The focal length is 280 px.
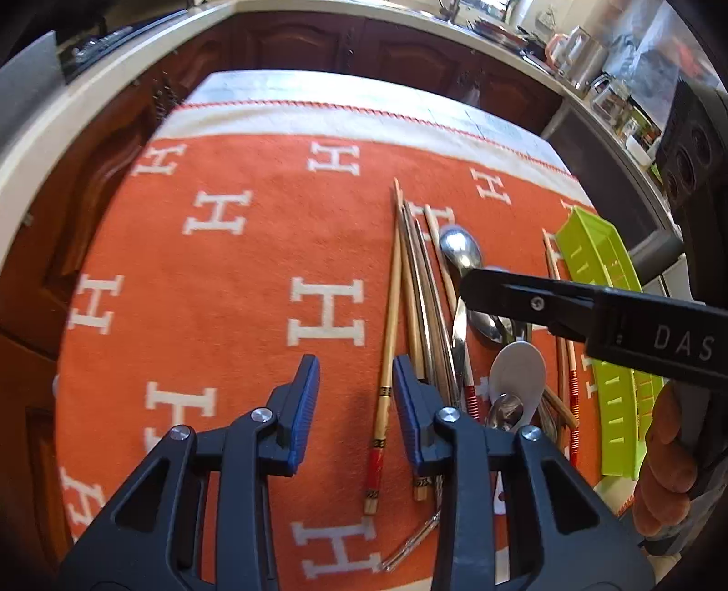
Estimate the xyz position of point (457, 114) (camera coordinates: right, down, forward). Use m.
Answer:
(0.160, -0.274, 0.363)

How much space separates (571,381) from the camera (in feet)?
0.60

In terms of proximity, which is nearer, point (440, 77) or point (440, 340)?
point (440, 340)

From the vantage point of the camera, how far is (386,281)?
19.2 centimetres

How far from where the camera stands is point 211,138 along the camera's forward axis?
22.5 centimetres

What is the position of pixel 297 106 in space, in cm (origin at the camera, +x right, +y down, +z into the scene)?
(-7.0, -21.1, 27.5)

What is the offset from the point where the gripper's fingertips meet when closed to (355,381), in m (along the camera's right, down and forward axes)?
(-0.001, 0.021, 0.026)

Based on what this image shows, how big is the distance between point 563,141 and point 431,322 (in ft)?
3.29

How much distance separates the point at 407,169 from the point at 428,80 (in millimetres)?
689

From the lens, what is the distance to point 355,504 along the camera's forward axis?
0.402 feet

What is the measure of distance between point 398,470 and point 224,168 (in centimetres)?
26.3

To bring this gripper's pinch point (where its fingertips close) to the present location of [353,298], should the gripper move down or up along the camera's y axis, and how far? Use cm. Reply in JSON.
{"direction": "up", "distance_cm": 2.7}

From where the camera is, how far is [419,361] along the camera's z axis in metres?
0.17

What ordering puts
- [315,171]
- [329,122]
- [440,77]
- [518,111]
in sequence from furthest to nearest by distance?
[518,111], [440,77], [329,122], [315,171]

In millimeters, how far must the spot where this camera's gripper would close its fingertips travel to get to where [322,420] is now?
46

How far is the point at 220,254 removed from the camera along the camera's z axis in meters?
0.17

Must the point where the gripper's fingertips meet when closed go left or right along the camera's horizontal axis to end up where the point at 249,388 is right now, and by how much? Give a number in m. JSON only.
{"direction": "left", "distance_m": 0.060}

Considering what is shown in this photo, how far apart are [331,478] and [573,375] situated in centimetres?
21.6

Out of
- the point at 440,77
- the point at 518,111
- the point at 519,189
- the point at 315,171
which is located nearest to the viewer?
the point at 315,171

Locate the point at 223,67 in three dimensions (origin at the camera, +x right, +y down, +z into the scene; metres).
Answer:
(-0.348, -0.571, 0.500)

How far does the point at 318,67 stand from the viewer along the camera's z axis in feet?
2.00

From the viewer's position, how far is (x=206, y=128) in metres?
0.23

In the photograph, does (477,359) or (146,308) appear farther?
(477,359)

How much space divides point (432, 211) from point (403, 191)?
31mm

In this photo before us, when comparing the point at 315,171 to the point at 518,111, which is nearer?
the point at 315,171

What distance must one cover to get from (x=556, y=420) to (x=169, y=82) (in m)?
0.66

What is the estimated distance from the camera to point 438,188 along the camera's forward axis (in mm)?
251
